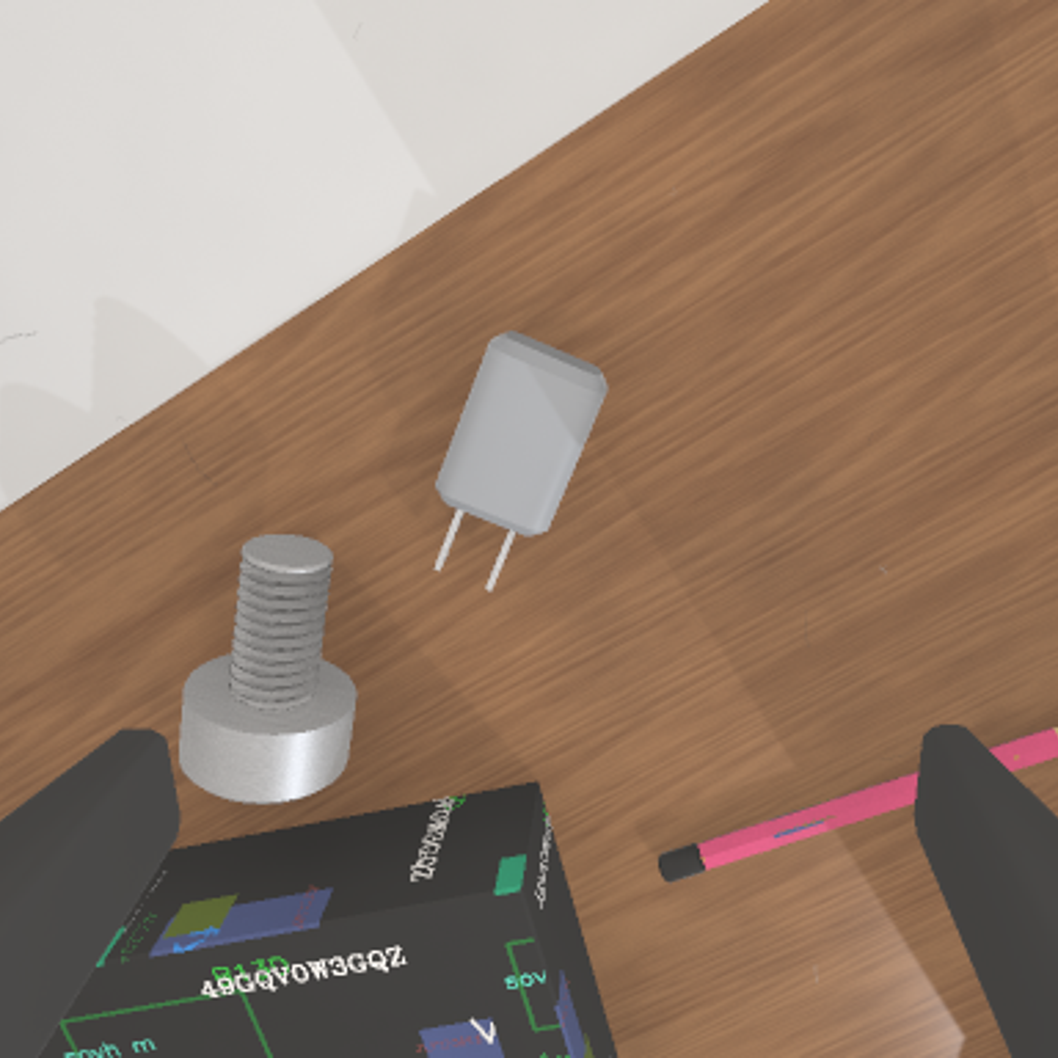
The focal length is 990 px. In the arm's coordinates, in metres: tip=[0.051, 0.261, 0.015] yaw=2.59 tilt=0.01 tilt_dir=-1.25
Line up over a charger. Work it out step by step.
Charger: at (519, 439)
Where the gripper would land: (586, 506)
Offset right in the picture ≈ -0.014 m
Offset up in the picture ≈ 0.021 m
Picture right, in the arm's axes = (cos(yaw), sin(yaw)) = (cos(2.59), sin(2.59)) = (-0.852, 0.524)
Picture up, in the arm's axes = (-sin(yaw), cos(yaw)) = (-0.524, -0.852)
Move = offset right * picture right + offset up * picture up = -0.014 * (-0.852, 0.524) + 0.021 * (-0.524, -0.852) = (0.001, -0.025) m
Goal = tip + move = (0.051, 0.261) + (0.001, -0.025) = (0.052, 0.236) m
Distance to move = sqrt(0.001^2 + (-0.025)^2) = 0.025 m
Lined up before moving (within 0.02 m)? 0.025 >= 0.02, so no
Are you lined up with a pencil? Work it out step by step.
Pencil: at (849, 808)
Where the gripper would land: (586, 506)
Offset right in the picture ≈ 0.068 m
Offset up in the picture ≈ -0.079 m
Picture right, in the arm's axes = (cos(yaw), sin(yaw)) = (cos(2.59), sin(2.59)) = (-0.852, 0.524)
Picture up, in the arm's axes = (-sin(yaw), cos(yaw)) = (-0.524, -0.852)
Move = offset right * picture right + offset up * picture up = 0.068 * (-0.852, 0.524) + (-0.079) * (-0.524, -0.852) = (-0.017, 0.103) m
Goal = tip + move = (0.051, 0.261) + (-0.017, 0.103) = (0.034, 0.364) m
Distance to move = sqrt((-0.017)^2 + 0.103^2) = 0.104 m
Lined up (within 0.02 m)? 0.104 >= 0.02, so no
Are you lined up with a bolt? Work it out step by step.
Bolt: at (271, 687)
Where the gripper would land: (586, 506)
Offset right in the picture ≈ -0.070 m
Offset up in the picture ≈ -0.034 m
Picture right, in the arm's axes = (cos(yaw), sin(yaw)) = (cos(2.59), sin(2.59)) = (-0.852, 0.524)
Picture up, in the arm's axes = (-sin(yaw), cos(yaw)) = (-0.524, -0.852)
Move = offset right * picture right + offset up * picture up = -0.070 * (-0.852, 0.524) + (-0.034) * (-0.524, -0.852) = (0.077, -0.008) m
Goal = tip + move = (0.051, 0.261) + (0.077, -0.008) = (0.128, 0.253) m
Distance to move = sqrt(0.077^2 + (-0.008)^2) = 0.077 m
Lined up (within 0.02 m)? 0.077 >= 0.02, so no
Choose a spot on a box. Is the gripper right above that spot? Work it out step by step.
Box: at (354, 946)
Where the gripper would land: (586, 506)
Offset right in the picture ≈ -0.052 m
Offset up in the picture ≈ -0.092 m
Picture right, in the arm's axes = (cos(yaw), sin(yaw)) = (cos(2.59), sin(2.59)) = (-0.852, 0.524)
Picture up, in the arm's axes = (-sin(yaw), cos(yaw)) = (-0.524, -0.852)
Move = offset right * picture right + offset up * picture up = -0.052 * (-0.852, 0.524) + (-0.092) * (-0.524, -0.852) = (0.093, 0.051) m
Goal = tip + move = (0.051, 0.261) + (0.093, 0.051) = (0.144, 0.312) m
Distance to move = sqrt(0.093^2 + 0.051^2) = 0.106 m
Lined up (within 0.02 m)? 0.106 >= 0.02, so no
